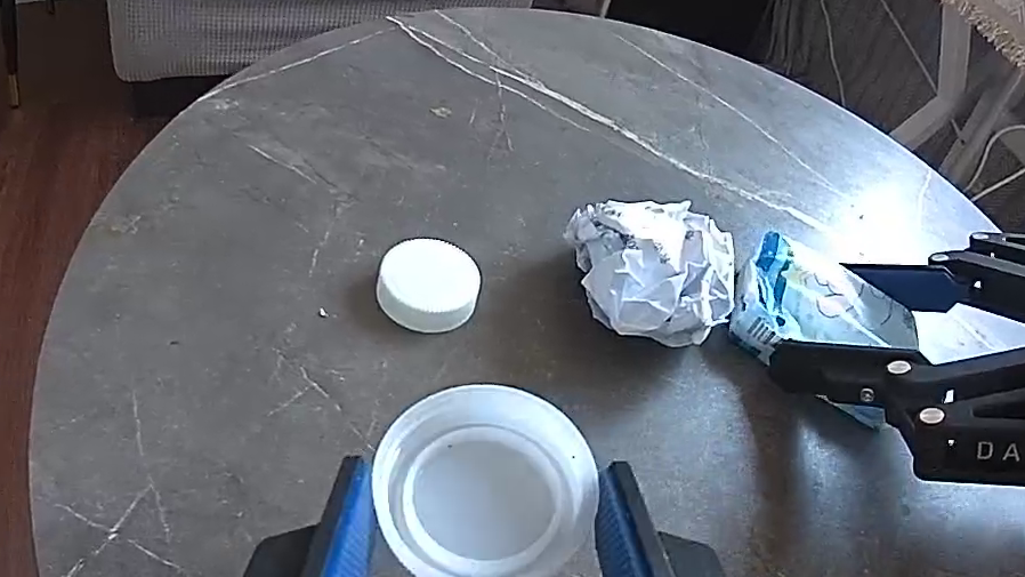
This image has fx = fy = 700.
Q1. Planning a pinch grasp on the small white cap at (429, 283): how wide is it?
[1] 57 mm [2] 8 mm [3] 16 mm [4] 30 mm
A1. 4

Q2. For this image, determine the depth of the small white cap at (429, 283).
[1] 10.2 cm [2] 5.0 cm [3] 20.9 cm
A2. 3

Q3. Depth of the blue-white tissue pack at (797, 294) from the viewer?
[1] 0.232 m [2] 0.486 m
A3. 1

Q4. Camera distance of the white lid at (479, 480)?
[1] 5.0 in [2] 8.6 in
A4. 1

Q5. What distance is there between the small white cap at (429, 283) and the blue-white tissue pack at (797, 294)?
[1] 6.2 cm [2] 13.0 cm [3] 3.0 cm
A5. 2

